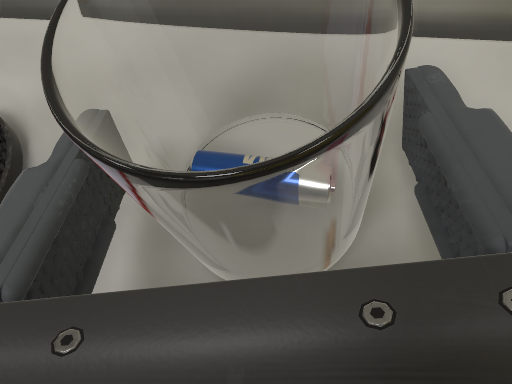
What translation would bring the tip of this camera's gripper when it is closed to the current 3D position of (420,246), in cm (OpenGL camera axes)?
(5.8, -4.0, -1.0)

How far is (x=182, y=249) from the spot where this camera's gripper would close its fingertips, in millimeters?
56

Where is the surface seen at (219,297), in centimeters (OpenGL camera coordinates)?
(-0.5, -1.5, -6.7)

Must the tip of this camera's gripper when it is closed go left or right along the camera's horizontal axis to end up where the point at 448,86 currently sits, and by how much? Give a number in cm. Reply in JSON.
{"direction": "right", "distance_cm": 5.2}

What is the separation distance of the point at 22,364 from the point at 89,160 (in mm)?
81

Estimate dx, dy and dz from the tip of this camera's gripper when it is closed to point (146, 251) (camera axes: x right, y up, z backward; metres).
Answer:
(-0.042, -0.044, -0.025)

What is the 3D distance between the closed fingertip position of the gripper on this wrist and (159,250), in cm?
6.2

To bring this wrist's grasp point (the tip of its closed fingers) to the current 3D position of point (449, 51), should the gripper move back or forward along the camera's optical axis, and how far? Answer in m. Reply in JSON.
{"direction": "forward", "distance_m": 0.046}

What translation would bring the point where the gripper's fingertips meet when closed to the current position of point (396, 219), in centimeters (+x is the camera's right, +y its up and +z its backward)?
(5.1, -3.1, -1.6)

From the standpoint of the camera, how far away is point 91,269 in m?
0.125

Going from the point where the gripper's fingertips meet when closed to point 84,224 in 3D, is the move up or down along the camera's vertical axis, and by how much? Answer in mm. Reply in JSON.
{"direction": "down", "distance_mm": 30}

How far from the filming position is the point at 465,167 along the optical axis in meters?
0.097

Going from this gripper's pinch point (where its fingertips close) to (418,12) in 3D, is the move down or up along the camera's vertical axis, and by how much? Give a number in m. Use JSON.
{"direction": "up", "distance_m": 0.064}

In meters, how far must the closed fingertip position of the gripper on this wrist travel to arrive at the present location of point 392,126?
0.065

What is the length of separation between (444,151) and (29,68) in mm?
209

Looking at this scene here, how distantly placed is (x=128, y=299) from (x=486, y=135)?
0.084 metres

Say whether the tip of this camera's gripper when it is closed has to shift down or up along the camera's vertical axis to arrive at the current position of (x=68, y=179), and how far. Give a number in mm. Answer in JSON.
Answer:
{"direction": "down", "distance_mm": 18}

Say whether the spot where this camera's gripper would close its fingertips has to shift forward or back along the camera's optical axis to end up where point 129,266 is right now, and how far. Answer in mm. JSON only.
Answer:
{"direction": "forward", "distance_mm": 23}

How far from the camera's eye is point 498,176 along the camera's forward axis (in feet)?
0.302

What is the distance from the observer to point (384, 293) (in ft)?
0.207
